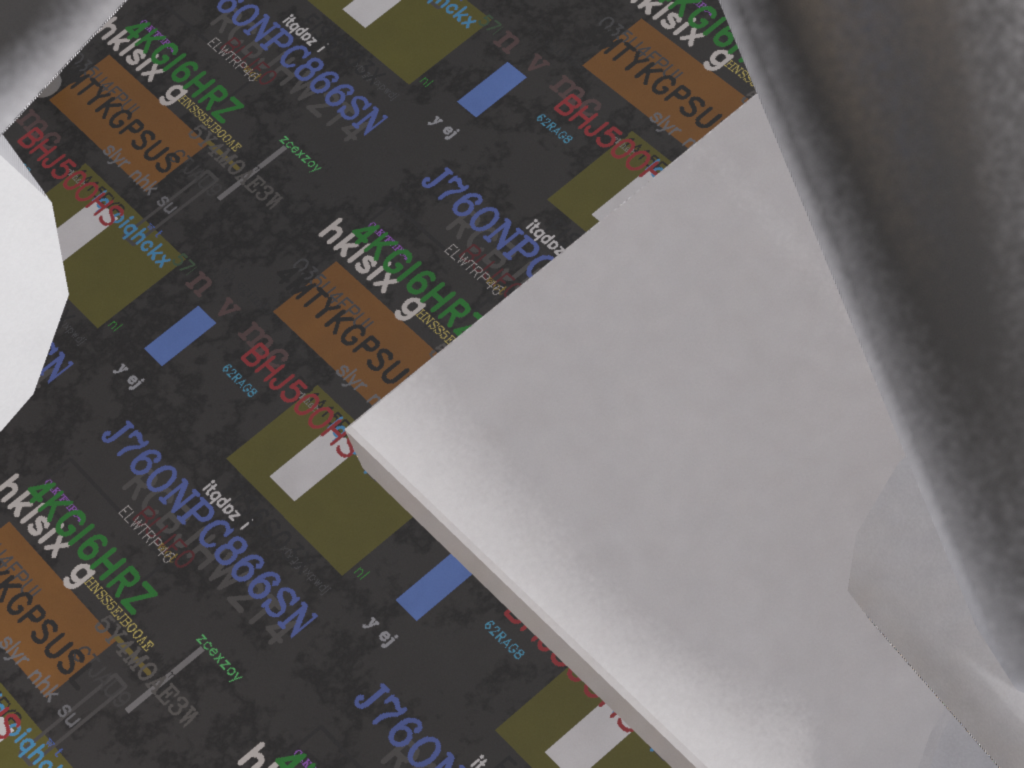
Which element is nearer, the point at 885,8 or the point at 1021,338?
the point at 885,8

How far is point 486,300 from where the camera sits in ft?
6.685

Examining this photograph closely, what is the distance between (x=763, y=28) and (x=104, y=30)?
191.6 centimetres

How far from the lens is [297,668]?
1.895m

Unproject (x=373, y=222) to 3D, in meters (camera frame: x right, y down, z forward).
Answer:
(-0.107, -0.124, 2.101)

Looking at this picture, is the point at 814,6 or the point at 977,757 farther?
the point at 977,757

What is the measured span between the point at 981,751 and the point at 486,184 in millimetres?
1368

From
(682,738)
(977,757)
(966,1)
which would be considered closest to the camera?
(966,1)

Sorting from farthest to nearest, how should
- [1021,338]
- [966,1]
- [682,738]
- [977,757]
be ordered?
[682,738], [977,757], [1021,338], [966,1]

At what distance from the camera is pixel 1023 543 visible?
537 mm

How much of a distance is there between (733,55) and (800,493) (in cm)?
129.3

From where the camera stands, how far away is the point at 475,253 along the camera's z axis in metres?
2.064

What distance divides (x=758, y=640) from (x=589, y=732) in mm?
998

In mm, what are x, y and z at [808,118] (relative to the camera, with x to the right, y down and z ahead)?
(46, -41, 426)

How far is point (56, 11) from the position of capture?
0.389 metres

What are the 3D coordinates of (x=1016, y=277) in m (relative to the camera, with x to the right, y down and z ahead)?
(0.082, -0.017, 0.445)

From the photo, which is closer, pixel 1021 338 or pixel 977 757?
pixel 1021 338

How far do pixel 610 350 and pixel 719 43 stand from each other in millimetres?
1255

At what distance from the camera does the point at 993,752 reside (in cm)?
64.8

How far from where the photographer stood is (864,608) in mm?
677

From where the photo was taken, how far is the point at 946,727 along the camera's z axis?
2.526 feet

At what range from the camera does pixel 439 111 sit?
2.149 meters
